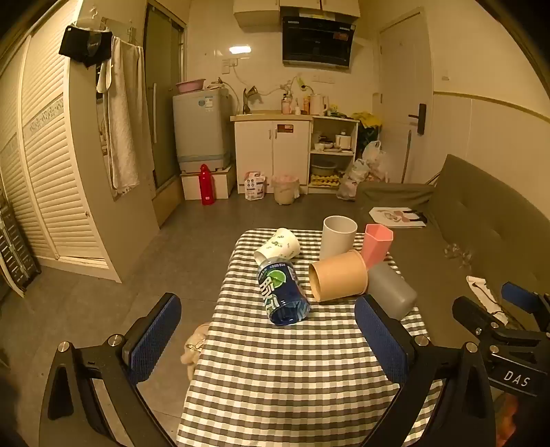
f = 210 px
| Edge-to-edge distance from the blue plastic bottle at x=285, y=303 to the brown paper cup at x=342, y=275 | 1.2 inches |
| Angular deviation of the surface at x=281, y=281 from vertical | 86 degrees |
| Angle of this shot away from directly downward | 61 degrees |
